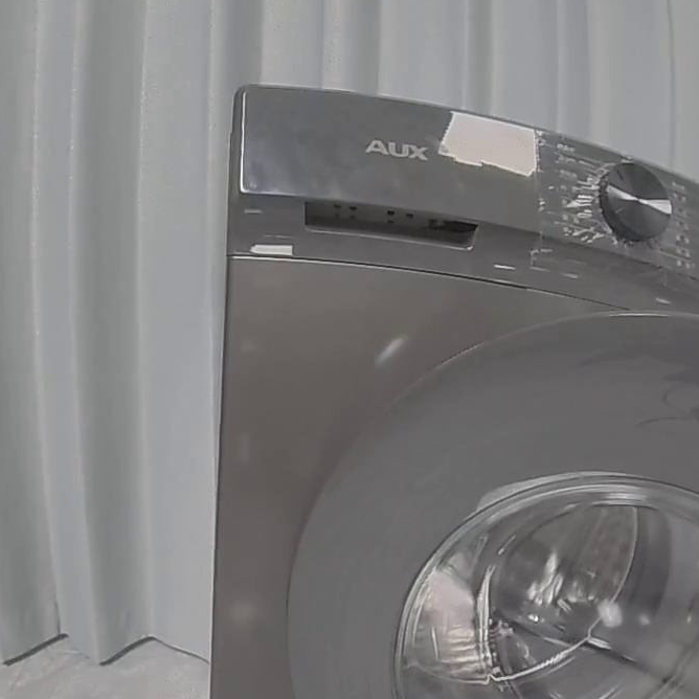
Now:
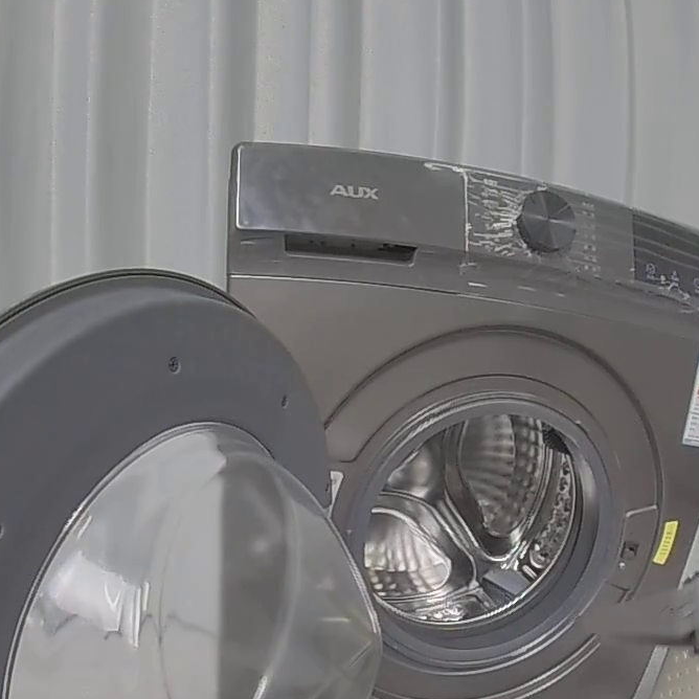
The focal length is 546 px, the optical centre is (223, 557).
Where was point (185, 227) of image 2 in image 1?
[181, 219]
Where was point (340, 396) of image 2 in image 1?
[373, 416]
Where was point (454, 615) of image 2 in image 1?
[491, 673]
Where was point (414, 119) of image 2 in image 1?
[443, 96]
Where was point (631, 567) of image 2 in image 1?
out of view
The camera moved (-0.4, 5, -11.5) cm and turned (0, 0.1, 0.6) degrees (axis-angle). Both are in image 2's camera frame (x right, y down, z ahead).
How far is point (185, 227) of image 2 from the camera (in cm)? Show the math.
Same point in image 1: (181, 219)
Lens distortion: too large to triangulate
Estimated depth ≈ 87.0 cm
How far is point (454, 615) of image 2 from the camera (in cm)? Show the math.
Same point in image 1: (491, 673)
Lens distortion: too large to triangulate
Estimated depth ≈ 67.8 cm
